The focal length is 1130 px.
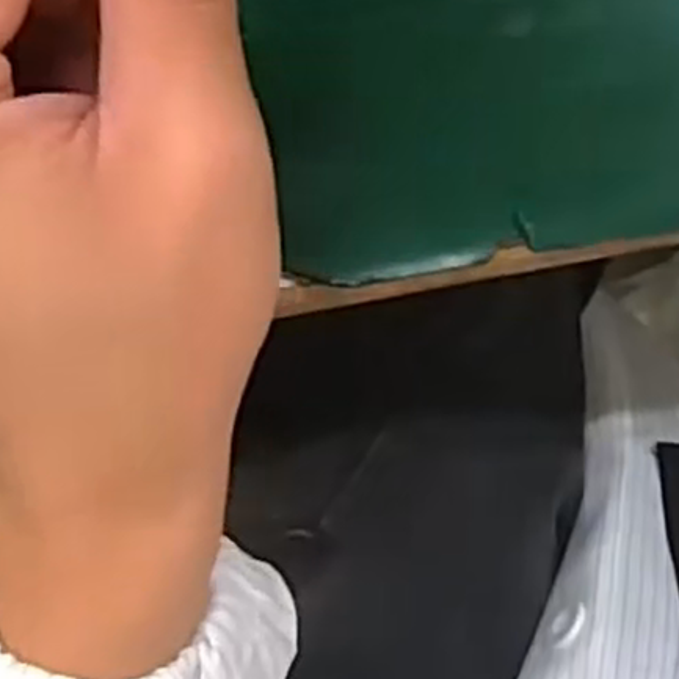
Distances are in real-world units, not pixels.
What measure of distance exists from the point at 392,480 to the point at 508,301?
7.3 cm

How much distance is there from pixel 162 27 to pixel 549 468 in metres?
0.263

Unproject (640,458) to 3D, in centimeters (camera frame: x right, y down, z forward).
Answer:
(11.6, 4.6, 42.5)

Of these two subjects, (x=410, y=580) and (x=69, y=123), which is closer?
(x=69, y=123)

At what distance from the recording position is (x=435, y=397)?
0.383 m

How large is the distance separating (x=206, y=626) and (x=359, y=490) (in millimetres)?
147

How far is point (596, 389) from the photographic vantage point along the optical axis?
17.63 inches

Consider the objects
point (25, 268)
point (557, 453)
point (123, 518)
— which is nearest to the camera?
point (25, 268)

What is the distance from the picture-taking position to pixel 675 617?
0.383 meters

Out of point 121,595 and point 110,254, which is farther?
point 121,595

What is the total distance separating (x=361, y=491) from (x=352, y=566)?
0.084ft

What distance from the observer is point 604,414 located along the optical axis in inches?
17.37

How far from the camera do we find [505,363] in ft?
1.273

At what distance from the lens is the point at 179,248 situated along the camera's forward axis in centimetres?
18.5

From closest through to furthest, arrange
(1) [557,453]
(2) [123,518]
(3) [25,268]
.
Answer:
1. (3) [25,268]
2. (2) [123,518]
3. (1) [557,453]

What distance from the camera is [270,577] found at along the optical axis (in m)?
0.267

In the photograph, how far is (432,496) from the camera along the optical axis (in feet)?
1.260

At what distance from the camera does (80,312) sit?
182 millimetres

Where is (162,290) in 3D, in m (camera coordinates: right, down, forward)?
(-0.027, -0.007, 0.185)

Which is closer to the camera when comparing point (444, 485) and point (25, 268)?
point (25, 268)

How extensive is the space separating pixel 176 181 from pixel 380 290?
0.088 m

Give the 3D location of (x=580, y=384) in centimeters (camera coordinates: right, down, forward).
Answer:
(9.4, 1.8, 43.5)

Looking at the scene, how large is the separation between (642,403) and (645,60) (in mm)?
190
